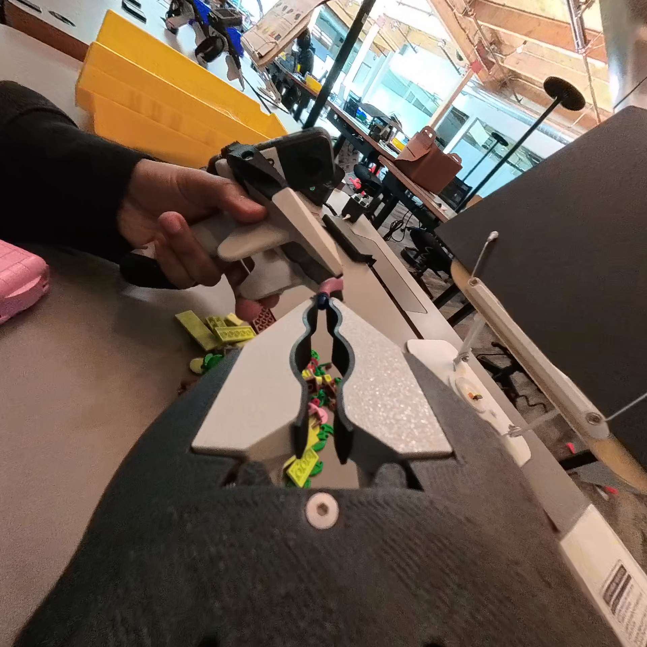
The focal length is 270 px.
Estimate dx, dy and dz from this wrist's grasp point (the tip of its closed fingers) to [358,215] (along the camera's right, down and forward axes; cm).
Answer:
(9.1, -26.9, 55.8)

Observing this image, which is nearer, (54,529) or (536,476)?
(54,529)

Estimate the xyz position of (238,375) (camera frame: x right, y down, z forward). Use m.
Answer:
(-0.026, 0.016, 0.084)

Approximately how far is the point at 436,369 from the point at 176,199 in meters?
0.421

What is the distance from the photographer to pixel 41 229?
8.26 inches

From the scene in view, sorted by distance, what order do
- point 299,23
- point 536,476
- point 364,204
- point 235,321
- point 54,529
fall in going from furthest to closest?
point 299,23
point 364,204
point 536,476
point 235,321
point 54,529

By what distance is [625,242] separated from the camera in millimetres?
305

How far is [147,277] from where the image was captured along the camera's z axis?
20.2 centimetres

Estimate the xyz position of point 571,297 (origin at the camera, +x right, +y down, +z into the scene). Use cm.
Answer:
(28.4, -3.0, 31.1)

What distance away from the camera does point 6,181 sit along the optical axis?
18.8 centimetres

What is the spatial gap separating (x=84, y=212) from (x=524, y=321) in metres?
0.445

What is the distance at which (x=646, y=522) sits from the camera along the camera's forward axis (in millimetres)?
2211

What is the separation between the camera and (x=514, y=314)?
0.334 m

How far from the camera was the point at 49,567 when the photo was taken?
0.127 m

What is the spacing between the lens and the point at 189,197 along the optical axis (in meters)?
0.193

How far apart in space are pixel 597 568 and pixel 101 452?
557 millimetres

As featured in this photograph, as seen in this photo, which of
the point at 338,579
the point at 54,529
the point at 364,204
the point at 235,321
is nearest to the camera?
the point at 338,579

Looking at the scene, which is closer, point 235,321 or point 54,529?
point 54,529

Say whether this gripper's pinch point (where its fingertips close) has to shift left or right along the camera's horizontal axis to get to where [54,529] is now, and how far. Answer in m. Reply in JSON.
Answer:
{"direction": "left", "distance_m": 0.133}

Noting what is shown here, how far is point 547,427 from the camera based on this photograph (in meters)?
2.372

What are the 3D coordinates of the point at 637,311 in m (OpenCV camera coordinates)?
(0.319, -0.012, 0.276)

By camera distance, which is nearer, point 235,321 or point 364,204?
point 235,321

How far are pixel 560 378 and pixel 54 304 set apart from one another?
451 mm

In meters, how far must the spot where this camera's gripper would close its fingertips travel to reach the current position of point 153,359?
0.153

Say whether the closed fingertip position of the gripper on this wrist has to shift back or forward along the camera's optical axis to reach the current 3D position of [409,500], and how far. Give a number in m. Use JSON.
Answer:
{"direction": "back", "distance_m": 0.101}

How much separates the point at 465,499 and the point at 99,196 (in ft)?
0.898

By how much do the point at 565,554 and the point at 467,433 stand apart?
43.8cm
